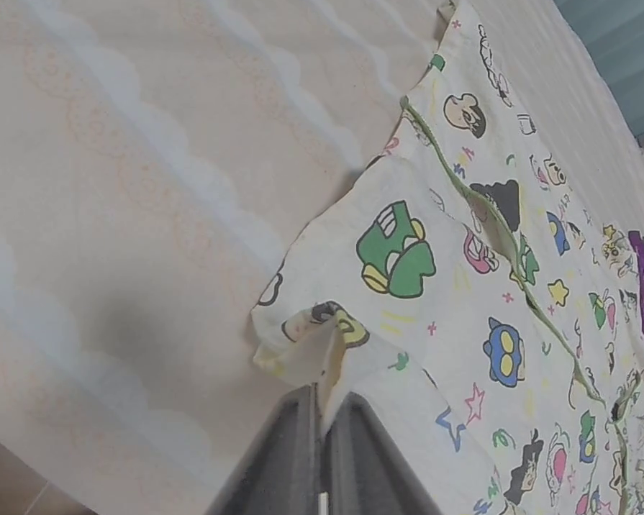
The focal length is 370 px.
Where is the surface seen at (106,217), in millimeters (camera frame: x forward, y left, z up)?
(117, 74, 12)

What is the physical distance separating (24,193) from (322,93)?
0.149m

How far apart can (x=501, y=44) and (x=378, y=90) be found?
0.316 m

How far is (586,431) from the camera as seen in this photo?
287 millimetres

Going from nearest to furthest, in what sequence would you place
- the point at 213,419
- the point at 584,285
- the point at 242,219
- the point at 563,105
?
the point at 213,419 → the point at 242,219 → the point at 584,285 → the point at 563,105

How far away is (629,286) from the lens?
1.527 feet

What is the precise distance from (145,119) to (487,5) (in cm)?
51.8

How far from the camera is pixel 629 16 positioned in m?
0.965

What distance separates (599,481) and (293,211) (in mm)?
402

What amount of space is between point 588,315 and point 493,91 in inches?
9.12

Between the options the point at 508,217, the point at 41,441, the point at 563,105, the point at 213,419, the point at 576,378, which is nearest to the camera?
the point at 41,441

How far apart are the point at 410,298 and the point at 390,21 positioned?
21.4 cm

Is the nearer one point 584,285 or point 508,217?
point 508,217

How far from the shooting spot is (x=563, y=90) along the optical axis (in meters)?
0.546

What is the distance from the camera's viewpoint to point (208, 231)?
0.453ft

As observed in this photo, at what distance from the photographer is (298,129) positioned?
0.174m

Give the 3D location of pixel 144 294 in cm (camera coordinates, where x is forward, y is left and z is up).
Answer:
(12.1, 6.0, -1.4)

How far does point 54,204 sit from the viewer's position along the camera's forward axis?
0.107m

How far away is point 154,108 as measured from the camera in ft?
0.436

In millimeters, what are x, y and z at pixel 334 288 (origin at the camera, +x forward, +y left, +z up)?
(161, -5, -13)

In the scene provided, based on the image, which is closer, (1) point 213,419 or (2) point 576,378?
(1) point 213,419

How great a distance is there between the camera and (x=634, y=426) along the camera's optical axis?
0.395 meters

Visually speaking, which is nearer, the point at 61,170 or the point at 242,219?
the point at 61,170
